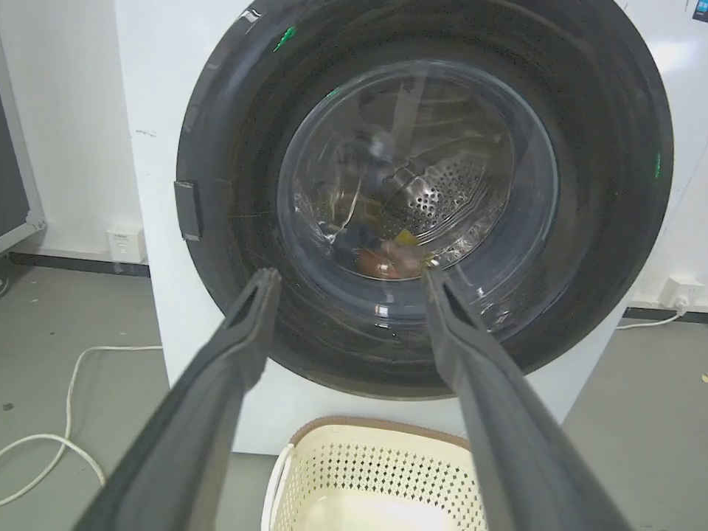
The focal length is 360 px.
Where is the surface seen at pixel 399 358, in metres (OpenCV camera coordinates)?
(0.057, 0.118, 0.462)

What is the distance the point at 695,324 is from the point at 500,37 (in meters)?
1.36

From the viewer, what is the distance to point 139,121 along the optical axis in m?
0.36

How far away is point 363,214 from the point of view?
17.60 inches

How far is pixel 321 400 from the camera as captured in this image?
54.9 centimetres

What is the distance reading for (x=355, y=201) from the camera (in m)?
0.44

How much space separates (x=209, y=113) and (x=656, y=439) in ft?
3.35

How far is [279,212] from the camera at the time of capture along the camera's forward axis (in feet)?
1.37

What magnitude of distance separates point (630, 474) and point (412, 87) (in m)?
0.81

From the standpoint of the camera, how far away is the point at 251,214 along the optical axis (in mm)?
391

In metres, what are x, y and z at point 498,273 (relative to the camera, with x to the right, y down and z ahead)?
(0.177, 0.010, 0.443)

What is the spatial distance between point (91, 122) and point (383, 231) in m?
0.87

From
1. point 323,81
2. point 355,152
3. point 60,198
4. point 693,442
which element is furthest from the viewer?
point 60,198

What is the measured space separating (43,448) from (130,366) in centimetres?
20.9

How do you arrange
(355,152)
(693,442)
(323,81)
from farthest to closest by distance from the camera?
1. (693,442)
2. (355,152)
3. (323,81)

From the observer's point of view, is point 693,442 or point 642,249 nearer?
point 642,249

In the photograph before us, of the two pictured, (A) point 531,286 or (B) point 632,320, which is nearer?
(A) point 531,286

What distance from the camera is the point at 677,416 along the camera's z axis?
80.8 cm

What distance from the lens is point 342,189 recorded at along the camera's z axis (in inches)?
16.93

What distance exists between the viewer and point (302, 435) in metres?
0.52

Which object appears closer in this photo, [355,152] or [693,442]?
[355,152]

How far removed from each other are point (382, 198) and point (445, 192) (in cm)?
7.6

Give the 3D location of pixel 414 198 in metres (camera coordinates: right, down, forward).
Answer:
(0.073, -0.081, 0.435)
